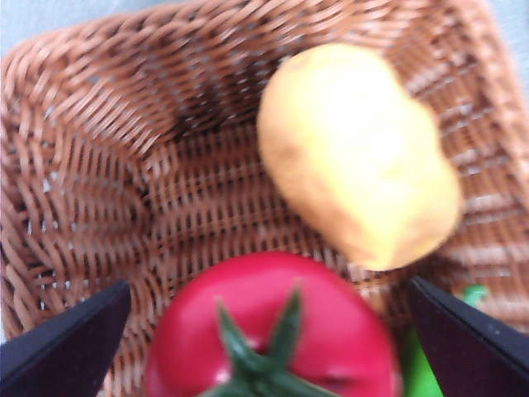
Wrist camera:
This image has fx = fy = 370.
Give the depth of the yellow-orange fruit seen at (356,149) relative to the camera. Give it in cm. ~13.3cm.
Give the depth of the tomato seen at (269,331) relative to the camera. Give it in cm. ~11.4cm.
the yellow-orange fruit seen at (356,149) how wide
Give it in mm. ~64mm.
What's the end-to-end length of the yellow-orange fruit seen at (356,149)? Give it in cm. ~9.3cm.
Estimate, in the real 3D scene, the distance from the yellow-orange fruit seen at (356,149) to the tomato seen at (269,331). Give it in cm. ~6.8cm.
